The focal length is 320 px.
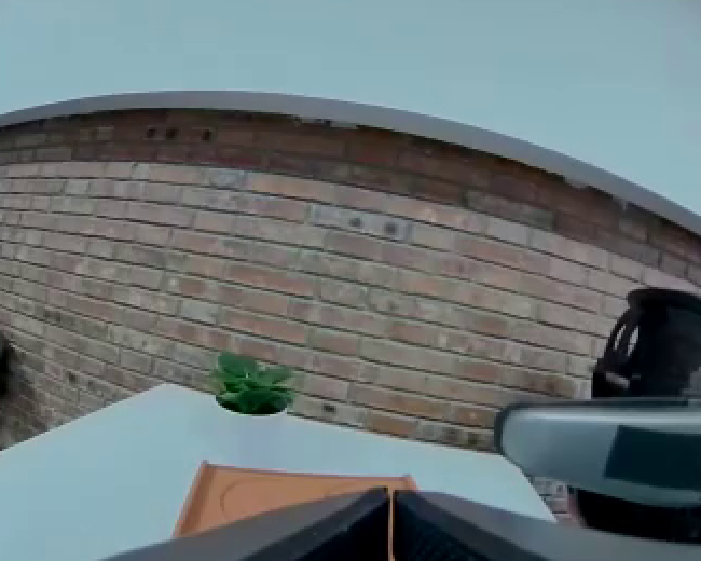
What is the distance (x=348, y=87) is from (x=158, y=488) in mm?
812

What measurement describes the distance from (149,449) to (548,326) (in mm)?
900

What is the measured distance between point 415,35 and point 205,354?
37.17 inches

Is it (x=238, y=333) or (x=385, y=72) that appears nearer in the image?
(x=385, y=72)

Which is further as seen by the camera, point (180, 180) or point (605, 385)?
point (180, 180)

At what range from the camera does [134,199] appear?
88.0 cm

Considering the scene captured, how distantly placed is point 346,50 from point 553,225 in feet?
2.171

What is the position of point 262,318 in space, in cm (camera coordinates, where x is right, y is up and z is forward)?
(-22.4, -9.2, 81.6)

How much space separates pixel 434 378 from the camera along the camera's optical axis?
76.5 centimetres

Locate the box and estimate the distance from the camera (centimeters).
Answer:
(277, 493), 29.6 centimeters

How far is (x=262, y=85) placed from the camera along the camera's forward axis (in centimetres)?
71.3

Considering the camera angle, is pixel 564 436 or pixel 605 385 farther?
pixel 605 385

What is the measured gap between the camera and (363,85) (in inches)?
27.14

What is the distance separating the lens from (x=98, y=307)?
0.878 meters

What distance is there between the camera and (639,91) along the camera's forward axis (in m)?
0.625

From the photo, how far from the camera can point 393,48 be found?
68.9 centimetres

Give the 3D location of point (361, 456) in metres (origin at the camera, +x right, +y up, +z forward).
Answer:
(0.014, -0.321, 0.542)

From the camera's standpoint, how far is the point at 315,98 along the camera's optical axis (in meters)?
0.698
